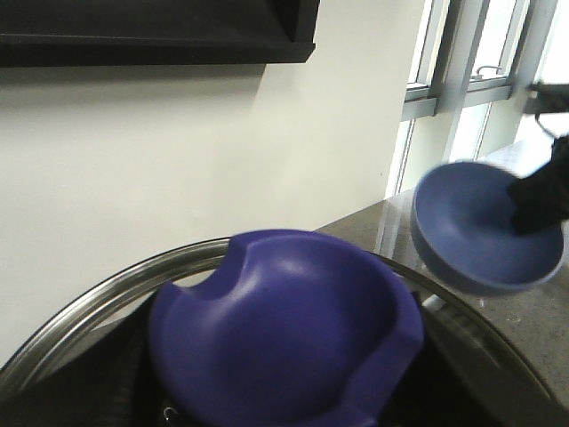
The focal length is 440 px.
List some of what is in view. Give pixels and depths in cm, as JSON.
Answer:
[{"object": "blue lid knob", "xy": [284, 329], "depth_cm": 8.9}]

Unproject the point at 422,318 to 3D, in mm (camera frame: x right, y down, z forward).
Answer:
(27, 24, 85)

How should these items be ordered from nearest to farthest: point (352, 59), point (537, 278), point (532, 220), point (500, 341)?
point (500, 341)
point (537, 278)
point (532, 220)
point (352, 59)

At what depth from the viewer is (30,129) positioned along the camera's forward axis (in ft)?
1.257

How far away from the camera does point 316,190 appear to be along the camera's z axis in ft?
2.415

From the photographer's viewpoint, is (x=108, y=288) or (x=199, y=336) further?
(x=108, y=288)

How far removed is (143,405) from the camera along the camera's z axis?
75 millimetres

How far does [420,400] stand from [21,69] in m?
0.398

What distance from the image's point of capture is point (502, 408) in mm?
60

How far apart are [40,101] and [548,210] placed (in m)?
0.482

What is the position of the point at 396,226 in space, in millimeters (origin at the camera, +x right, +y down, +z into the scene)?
(208, 57, 822)

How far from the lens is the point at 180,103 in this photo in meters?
0.484

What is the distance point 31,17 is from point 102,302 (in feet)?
0.795

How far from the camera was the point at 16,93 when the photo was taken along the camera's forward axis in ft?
1.202

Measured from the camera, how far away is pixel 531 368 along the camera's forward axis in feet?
0.542

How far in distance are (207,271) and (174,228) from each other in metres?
0.342

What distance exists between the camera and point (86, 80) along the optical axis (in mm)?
404

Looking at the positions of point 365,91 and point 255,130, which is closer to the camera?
point 255,130
